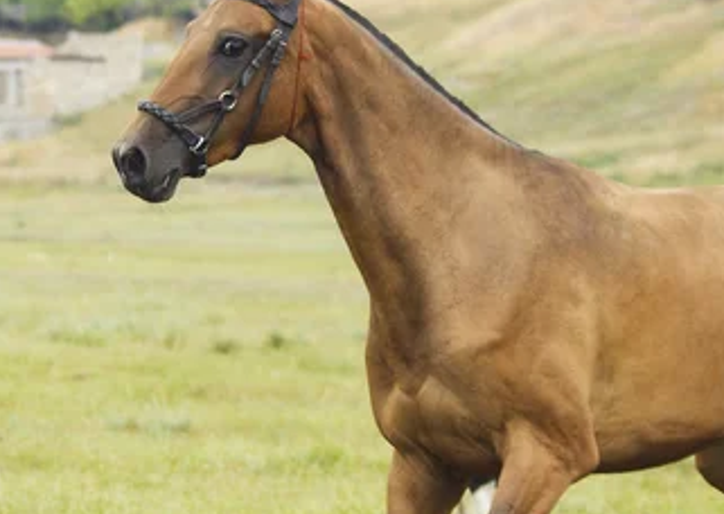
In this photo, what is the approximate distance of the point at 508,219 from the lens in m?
6.48

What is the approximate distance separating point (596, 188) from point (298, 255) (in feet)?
89.8

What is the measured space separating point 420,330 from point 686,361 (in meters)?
1.07

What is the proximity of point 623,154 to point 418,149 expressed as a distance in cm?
5169

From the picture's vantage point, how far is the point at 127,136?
19.6 ft

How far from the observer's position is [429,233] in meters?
6.36

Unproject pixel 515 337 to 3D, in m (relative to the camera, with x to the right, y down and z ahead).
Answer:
(0.48, 0.25, 6.26)

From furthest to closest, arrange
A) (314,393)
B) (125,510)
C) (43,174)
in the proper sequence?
(43,174)
(314,393)
(125,510)

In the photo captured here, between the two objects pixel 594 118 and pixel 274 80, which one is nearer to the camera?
pixel 274 80

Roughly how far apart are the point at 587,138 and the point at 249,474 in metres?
54.0

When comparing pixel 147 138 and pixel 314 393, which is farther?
pixel 314 393

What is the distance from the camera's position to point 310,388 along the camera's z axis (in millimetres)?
16535

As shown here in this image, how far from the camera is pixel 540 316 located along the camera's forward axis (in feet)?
20.8

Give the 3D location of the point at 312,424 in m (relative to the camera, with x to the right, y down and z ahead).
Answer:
(-0.36, 1.21, 14.44)

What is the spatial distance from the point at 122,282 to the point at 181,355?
8.81 m

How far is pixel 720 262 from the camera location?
7056 mm

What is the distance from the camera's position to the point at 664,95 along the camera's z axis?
236 feet

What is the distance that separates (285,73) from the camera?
623cm

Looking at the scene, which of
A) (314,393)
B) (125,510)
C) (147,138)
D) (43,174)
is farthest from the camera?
(43,174)

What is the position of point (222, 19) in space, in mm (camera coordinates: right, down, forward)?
(-431, -733, 6165)

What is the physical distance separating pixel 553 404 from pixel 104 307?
1695 cm

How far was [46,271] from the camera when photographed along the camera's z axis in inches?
1144

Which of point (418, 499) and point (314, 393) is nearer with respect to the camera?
point (418, 499)
